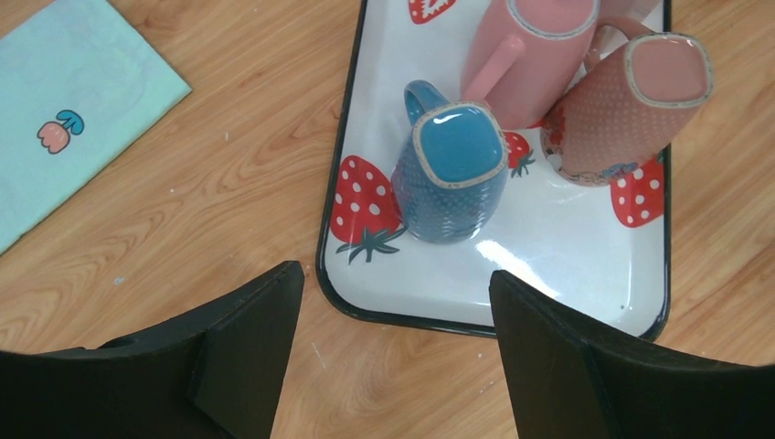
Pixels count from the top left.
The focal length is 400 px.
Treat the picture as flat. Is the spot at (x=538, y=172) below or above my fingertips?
above
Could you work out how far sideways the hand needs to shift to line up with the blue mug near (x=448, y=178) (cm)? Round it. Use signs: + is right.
+3
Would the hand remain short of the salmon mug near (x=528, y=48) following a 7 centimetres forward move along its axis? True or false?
true
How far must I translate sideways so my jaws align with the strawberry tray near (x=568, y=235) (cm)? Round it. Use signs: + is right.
+14
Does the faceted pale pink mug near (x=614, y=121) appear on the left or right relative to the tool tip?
right
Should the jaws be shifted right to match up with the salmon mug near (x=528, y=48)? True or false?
true
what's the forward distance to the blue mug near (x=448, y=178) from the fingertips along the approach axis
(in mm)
77
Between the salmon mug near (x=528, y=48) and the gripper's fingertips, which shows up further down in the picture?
the gripper's fingertips
